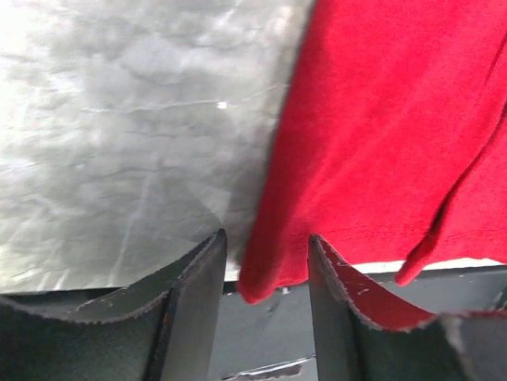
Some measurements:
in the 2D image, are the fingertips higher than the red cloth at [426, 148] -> No.
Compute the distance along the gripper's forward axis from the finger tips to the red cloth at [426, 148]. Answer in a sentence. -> It's 47 mm.
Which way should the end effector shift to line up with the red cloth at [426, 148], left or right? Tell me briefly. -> From what I can see, right.
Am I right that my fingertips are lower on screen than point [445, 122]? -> Yes.
